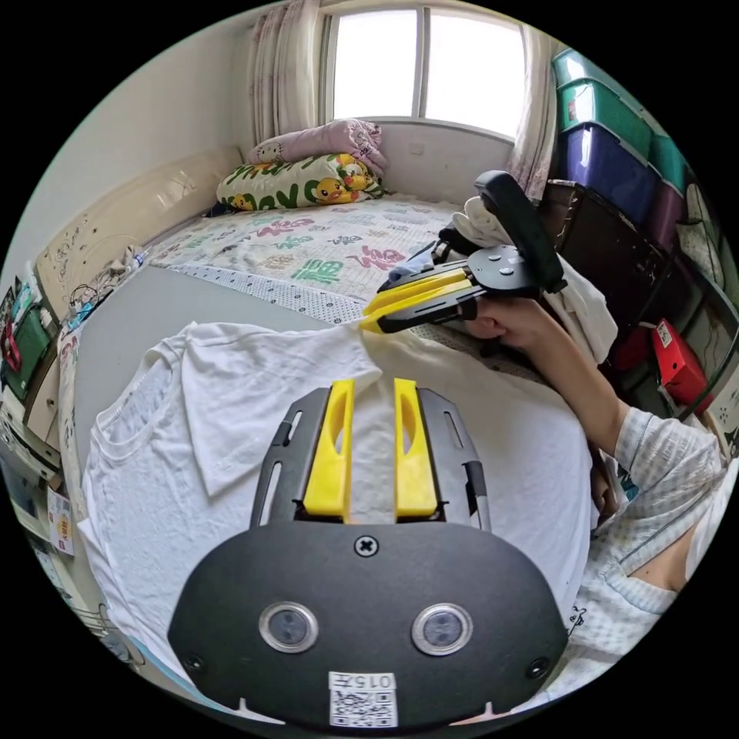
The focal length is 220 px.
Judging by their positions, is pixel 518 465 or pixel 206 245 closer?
pixel 518 465

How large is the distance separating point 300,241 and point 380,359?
0.74 metres

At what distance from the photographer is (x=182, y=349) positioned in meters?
0.38

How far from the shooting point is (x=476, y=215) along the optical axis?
0.33 m

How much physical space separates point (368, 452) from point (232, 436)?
206 millimetres

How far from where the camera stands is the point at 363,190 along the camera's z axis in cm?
140.3

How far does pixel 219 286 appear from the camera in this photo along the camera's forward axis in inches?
21.70

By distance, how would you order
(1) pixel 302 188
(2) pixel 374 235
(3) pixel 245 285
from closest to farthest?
(3) pixel 245 285
(2) pixel 374 235
(1) pixel 302 188

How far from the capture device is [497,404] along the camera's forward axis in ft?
1.04

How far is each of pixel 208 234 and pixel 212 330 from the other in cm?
139.3

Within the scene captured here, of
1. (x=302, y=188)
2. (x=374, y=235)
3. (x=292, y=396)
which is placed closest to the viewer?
(x=292, y=396)

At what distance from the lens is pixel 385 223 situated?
929 mm

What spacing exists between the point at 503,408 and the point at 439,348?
0.15 meters

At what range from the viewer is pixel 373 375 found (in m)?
0.33

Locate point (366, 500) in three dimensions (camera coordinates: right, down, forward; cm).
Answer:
(-0.5, 14.4, 22.7)

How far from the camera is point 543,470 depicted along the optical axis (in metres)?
0.25

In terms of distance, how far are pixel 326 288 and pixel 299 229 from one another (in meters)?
0.64

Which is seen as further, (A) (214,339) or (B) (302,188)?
(B) (302,188)

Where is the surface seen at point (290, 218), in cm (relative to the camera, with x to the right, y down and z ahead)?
(-49.0, -96.2, 104.7)

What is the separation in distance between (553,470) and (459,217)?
0.51 meters

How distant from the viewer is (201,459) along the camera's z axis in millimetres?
251

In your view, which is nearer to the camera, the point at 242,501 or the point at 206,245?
the point at 242,501

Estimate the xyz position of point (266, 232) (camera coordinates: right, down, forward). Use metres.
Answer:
(-0.535, -0.740, 0.881)
